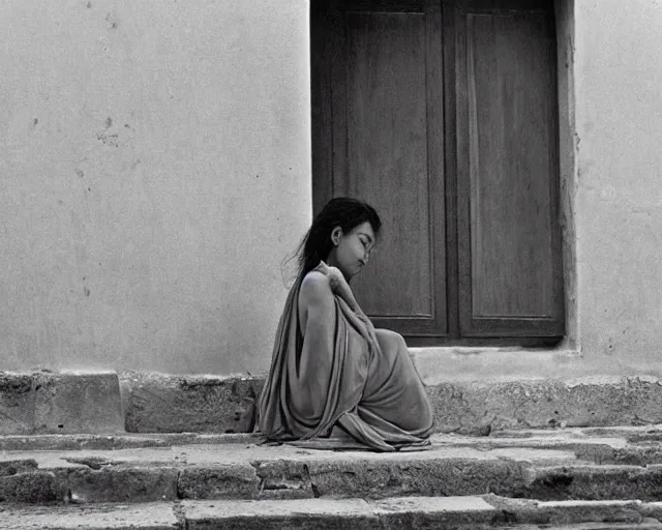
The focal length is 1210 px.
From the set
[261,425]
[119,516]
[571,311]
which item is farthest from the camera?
[571,311]

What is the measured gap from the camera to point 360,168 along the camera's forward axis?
678cm

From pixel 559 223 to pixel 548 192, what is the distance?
0.19m

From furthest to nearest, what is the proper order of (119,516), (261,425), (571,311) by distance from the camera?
1. (571,311)
2. (261,425)
3. (119,516)

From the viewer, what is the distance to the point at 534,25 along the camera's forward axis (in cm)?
697

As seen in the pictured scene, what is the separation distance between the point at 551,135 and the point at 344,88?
3.99 ft

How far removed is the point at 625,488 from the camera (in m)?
4.90

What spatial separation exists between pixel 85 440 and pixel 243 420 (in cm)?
89

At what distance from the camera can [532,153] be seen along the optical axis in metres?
6.91

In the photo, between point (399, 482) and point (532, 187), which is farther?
point (532, 187)

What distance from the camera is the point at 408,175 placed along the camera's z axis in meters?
6.82

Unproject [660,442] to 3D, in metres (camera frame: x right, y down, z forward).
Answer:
(1.56, 0.84, 5.73)

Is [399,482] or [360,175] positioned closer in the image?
[399,482]

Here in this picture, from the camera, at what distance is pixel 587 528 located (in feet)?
14.5

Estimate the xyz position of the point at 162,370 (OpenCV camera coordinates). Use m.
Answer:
(-0.86, 0.54, 6.18)

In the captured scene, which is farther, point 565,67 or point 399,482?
point 565,67

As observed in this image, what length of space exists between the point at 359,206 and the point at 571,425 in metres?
1.77

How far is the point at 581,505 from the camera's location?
4.52 metres

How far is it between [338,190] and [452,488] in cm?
237

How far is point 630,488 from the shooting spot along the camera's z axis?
16.1 feet

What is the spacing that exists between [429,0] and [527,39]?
61 centimetres

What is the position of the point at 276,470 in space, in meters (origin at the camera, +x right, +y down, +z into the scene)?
(-0.21, 0.81, 4.75)

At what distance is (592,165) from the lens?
6.70m
